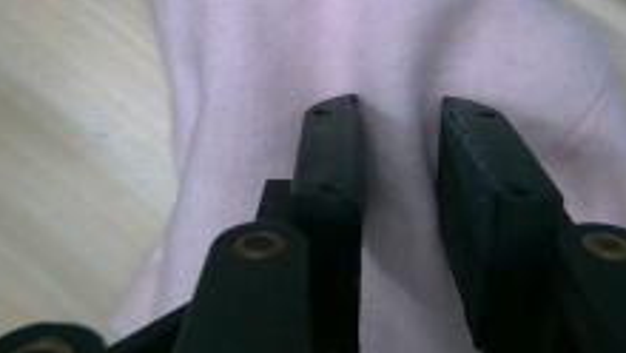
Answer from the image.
| measured depth of the spot at pixel (468, 200) | 8 cm |
| the spot at pixel (340, 163) to the cloth seen at (314, 27) straight line | 4 cm |
| nearest to cam (the spot at pixel (129, 297)|the cloth seen at (314, 27)) | the cloth seen at (314, 27) |
| the spot at pixel (505, 157) depth value | 8 cm |
| measured distance the spot at pixel (505, 157) to the spot at pixel (120, 44) | 10 cm |
| dist the spot at pixel (129, 297) to the spot at pixel (314, 209) | 9 cm |
| measured depth of the spot at pixel (396, 328) | 11 cm |
| farther item, the spot at pixel (314, 209) vs the spot at pixel (120, 44) | the spot at pixel (120, 44) |
